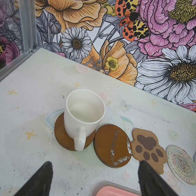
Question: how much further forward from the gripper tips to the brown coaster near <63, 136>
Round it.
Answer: 16 cm

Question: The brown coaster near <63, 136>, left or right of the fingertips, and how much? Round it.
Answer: 8 cm left

